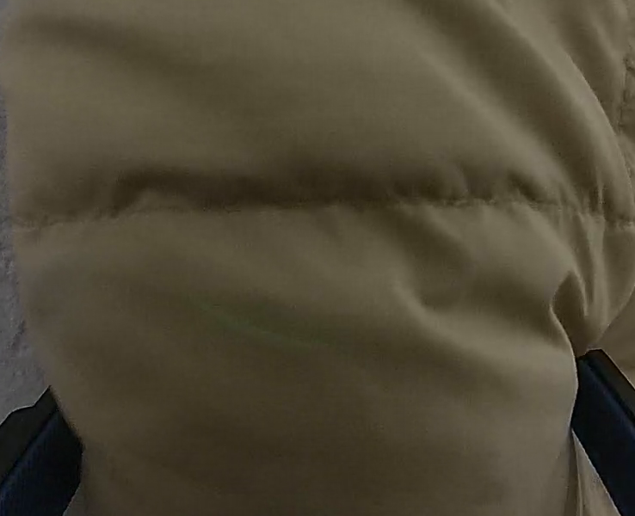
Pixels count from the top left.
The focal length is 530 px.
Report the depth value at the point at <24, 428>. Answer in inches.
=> 3.1 inches
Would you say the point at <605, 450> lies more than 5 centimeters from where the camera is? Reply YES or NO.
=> YES
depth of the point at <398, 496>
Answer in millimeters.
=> 70 millimeters
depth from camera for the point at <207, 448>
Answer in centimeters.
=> 7.1 centimeters
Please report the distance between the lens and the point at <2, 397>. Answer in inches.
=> 4.0 inches
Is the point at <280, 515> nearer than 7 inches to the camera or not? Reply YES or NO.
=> YES
